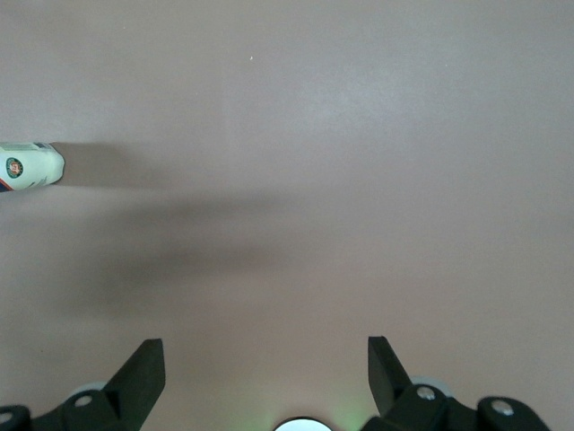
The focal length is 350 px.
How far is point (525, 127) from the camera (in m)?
0.572
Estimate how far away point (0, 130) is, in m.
0.594
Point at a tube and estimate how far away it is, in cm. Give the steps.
Position in the image: (29, 165)
Edges: (31, 143), (32, 186)
Apparent size = √((32 − 31)² + (186 − 143)²) = 43 px
Physical size ≈ 6.9 cm
Distance from the camera = focal length × physical size ÷ apparent size = 350 × 6.9 ÷ 43 = 56.2 cm
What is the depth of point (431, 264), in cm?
62.5
